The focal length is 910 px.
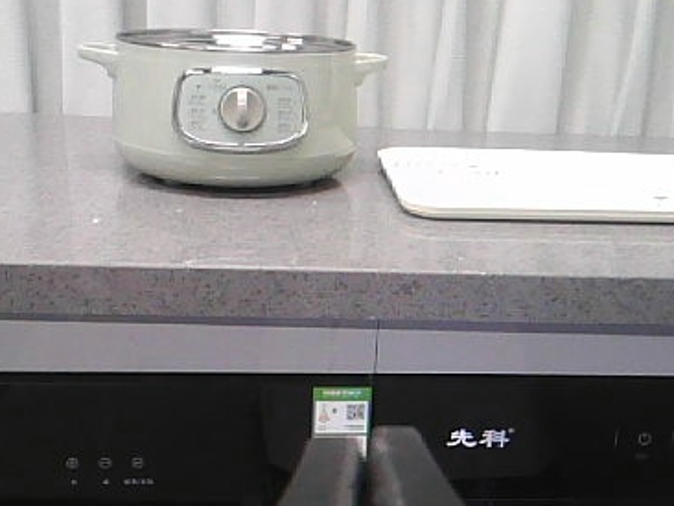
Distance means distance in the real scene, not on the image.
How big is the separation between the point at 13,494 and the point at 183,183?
1.060 feet

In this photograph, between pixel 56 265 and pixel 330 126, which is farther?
pixel 330 126

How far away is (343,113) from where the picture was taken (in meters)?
0.892

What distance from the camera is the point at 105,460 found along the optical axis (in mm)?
714

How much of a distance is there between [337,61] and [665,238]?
1.111 feet

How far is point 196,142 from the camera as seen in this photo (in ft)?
2.700

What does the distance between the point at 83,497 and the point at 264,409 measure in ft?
0.520

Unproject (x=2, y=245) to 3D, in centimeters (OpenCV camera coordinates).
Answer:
(-25.0, -0.5, 69.4)

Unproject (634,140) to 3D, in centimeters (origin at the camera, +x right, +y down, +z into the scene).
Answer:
(41.5, -15.7, 127.6)

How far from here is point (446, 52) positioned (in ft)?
4.089

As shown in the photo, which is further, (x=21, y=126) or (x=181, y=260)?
(x=21, y=126)

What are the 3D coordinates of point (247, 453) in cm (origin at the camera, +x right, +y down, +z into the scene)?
(-7.0, 15.9, 72.1)

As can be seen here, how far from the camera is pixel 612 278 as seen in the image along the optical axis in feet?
2.224

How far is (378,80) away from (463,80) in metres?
0.117

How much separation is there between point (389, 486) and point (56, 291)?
598 millimetres

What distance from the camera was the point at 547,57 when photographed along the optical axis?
4.118 ft

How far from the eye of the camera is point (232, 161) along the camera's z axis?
832 millimetres

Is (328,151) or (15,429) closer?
(15,429)

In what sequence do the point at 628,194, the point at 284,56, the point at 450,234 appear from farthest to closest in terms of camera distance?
1. the point at 628,194
2. the point at 284,56
3. the point at 450,234

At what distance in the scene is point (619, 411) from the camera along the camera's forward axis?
2.390 feet

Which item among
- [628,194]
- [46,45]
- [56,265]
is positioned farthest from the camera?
[46,45]

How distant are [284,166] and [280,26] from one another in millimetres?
446

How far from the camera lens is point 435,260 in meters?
0.701
